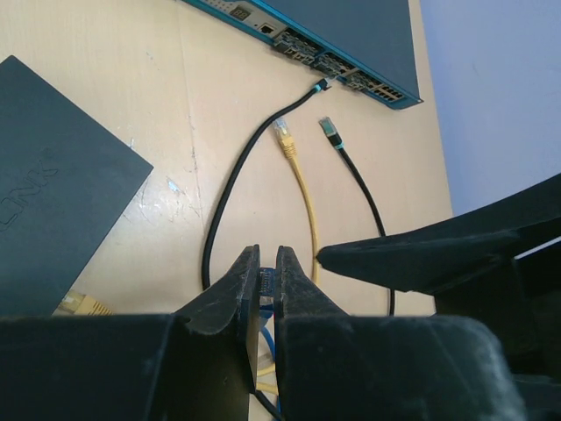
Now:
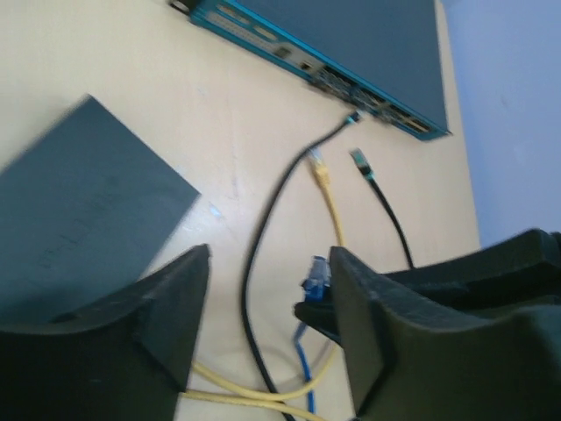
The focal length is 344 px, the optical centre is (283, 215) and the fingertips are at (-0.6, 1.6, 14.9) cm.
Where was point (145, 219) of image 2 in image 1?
[92, 196]
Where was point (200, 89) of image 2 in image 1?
[148, 53]
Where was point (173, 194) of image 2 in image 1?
[123, 168]
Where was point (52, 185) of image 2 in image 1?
out of view
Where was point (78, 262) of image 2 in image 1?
[12, 246]
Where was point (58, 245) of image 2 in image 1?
out of view
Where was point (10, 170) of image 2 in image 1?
out of view
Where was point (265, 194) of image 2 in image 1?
[227, 166]
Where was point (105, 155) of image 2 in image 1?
[37, 125]
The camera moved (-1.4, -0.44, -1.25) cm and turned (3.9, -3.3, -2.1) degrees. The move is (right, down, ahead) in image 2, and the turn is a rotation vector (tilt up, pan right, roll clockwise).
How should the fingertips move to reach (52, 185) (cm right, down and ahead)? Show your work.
Same point in image 1: out of view, so can't triangulate
Depth by eye ≈ 19.8 cm
Right of the camera ≈ -13.5 cm
Down from the camera ≈ -1.7 cm
Offset = (right, down, depth) - fingertips = (-13.5, -1.7, 19.8) - (-0.6, 1.6, 14.9) = (-12.9, -3.3, 4.9) cm
Between the fingers? no
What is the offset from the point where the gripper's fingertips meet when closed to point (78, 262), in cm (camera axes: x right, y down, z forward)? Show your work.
Same point in image 1: (12, 246)
Lens distortion: small
Corrected for the turn = (12, 246) rotated by (-3.9, 3.3, 2.1) degrees = (40, 259)
Parallax in x = 40 - 78 = -38 px
Pixels from centre = 40 - 283 = -243 px
Depth = (focal length * move right - pixels from centre * move ahead) / parallax = (344 * (-1.4) - (-243) * (-1.25)) / (-38) = (-481.6 - 303.75) / (-38) = -785.35 / (-38) = 20.7 cm
Right of the camera ≈ -12.5 cm
Down from the camera ≈ 2.9 cm
Offset = (right, down, depth) - fingertips = (-12.5, 2.9, 20.7) - (-0.6, 1.6, 14.9) = (-11.9, 1.3, 5.8) cm
Between the fingers? no
